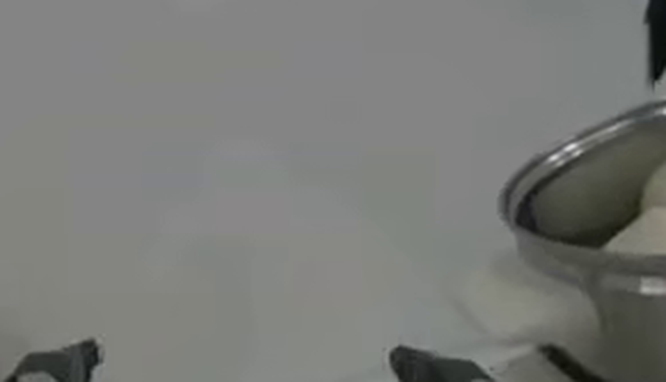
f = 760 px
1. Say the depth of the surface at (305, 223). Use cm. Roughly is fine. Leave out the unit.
72
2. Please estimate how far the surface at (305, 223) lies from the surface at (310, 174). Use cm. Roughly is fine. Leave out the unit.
5
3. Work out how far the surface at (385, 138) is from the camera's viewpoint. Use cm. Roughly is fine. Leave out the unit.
71
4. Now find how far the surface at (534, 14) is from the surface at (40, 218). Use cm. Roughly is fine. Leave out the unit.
50
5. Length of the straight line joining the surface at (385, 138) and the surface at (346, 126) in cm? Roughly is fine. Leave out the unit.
4
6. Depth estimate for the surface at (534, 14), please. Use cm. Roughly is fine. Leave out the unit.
70
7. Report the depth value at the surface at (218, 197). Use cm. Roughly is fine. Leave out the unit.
71
